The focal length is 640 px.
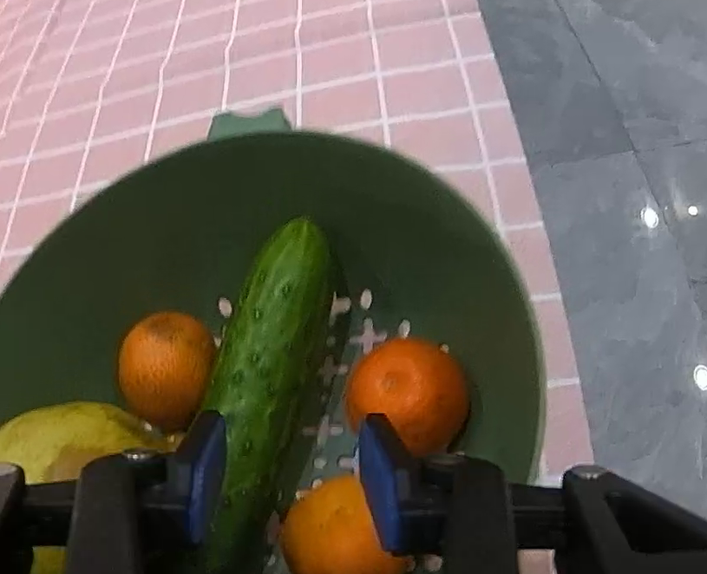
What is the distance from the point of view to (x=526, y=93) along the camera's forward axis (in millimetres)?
879

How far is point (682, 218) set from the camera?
28.37 inches

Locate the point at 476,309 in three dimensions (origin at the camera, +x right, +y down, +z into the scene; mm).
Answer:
(39, 7, 206)

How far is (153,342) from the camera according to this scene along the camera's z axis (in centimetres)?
23.6

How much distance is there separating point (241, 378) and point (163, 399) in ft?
0.119

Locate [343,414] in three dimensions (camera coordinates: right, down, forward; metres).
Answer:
(-0.003, 0.051, 0.254)

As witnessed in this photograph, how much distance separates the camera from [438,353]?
222 millimetres

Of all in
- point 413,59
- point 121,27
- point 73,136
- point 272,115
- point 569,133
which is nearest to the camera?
point 272,115

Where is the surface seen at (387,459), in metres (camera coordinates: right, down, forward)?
(0.006, 0.030, 0.113)

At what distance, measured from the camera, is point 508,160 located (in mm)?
303

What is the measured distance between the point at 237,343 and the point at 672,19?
3.196 ft

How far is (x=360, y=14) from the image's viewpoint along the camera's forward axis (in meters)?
0.387

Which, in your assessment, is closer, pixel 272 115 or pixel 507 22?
pixel 272 115

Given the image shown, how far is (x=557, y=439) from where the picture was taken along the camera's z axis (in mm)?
231

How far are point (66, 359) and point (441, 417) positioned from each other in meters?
0.147

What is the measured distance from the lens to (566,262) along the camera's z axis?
73.3 cm

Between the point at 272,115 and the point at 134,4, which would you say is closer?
the point at 272,115

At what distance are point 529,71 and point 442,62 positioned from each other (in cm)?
61.8

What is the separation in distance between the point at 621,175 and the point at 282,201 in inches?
25.63

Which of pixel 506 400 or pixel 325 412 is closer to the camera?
pixel 506 400

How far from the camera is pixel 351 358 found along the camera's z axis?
0.265 meters

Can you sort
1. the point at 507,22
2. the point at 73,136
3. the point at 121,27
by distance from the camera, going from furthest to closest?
1. the point at 507,22
2. the point at 121,27
3. the point at 73,136

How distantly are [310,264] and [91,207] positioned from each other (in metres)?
0.087
